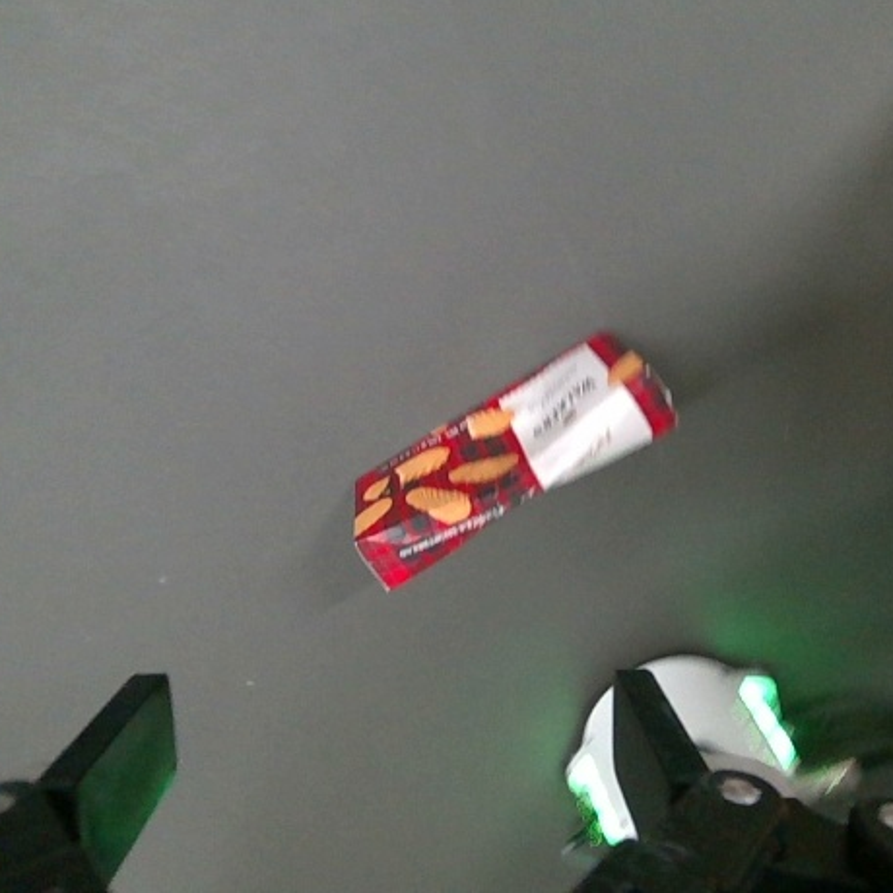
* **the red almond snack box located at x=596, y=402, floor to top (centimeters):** 11.9
